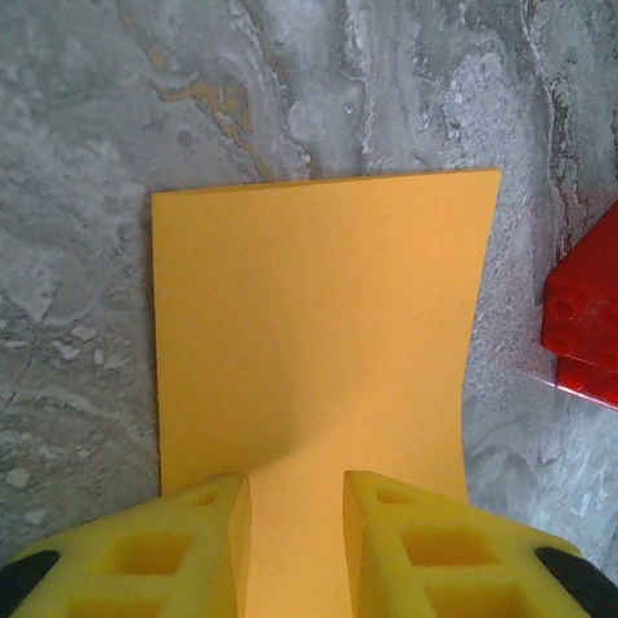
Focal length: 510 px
how much left or right till im lined up with the small red plastic block at pixel x=616, y=295
Answer in cm. Roughly is fine. Answer in JSON. Use signs: + is left.
Answer:
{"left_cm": -10}
Is the gripper going to be short of the small red plastic block at pixel x=616, y=295 even after moving 20 cm in the direction it points? Answer in JSON.
Answer:
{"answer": false}
